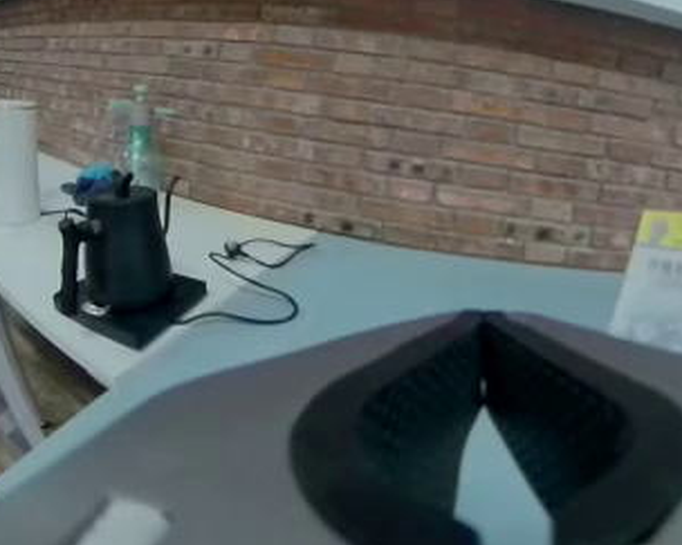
[request] What distance separates the point at [407, 153] from the camera?
(A) 170 centimeters
(B) 50 centimeters
(C) 75 centimeters
(D) 113 centimeters
[reply] C
[request] What distance separates the point at [337, 3] from the camera?
(A) 66 centimeters
(B) 115 centimeters
[reply] A
[request] What distance separates the point at [638, 389] from the camera?
(A) 3 centimeters
(B) 6 centimeters
[reply] B
[request] What distance separates the point at [463, 241] from the camera?
(A) 79 centimeters
(B) 39 centimeters
[reply] A
